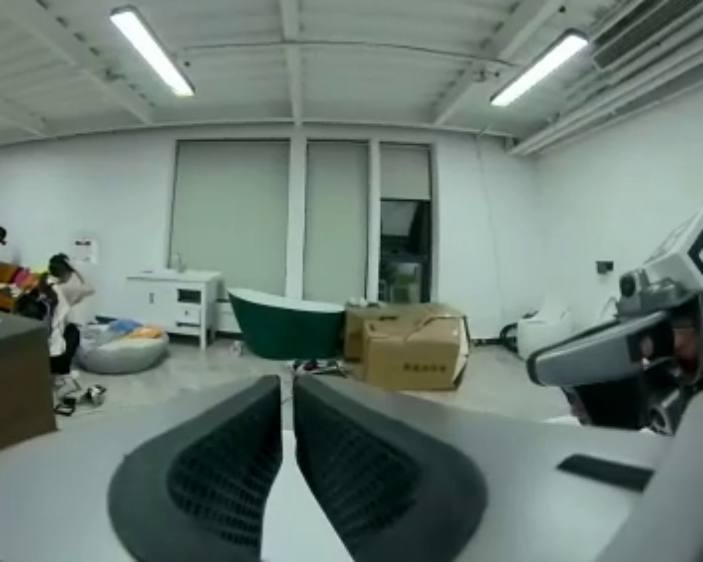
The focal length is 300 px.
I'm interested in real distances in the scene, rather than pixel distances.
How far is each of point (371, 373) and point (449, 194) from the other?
2430mm

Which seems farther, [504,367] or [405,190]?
[405,190]

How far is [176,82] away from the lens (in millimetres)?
1887

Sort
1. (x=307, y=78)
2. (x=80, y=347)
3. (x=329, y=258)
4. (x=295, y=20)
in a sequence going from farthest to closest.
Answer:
1. (x=329, y=258)
2. (x=307, y=78)
3. (x=80, y=347)
4. (x=295, y=20)

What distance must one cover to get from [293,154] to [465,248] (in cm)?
246.0

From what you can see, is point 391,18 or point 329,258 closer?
point 391,18

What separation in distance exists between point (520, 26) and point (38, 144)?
5.915m

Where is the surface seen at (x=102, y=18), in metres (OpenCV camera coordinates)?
(-1.792, -1.952, 1.214)

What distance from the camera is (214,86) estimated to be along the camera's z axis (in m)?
2.539

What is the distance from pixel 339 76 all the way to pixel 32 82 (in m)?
3.412

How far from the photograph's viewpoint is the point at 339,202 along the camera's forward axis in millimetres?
3665

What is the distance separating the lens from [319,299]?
3749 mm

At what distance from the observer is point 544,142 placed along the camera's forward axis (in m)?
3.289

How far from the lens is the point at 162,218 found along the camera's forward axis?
3.176m

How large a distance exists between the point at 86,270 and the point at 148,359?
6.573 feet

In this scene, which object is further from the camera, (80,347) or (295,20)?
(80,347)

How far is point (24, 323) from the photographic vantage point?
800 millimetres

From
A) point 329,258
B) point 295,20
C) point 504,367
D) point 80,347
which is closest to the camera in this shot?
point 295,20

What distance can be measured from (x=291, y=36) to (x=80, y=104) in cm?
292.4

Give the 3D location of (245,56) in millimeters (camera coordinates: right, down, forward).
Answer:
(-879, -2014, 2111)

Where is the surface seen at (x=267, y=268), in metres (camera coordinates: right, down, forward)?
(-1.011, -0.145, 3.551)

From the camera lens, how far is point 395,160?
146.28 inches

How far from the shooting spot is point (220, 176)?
3.344 metres
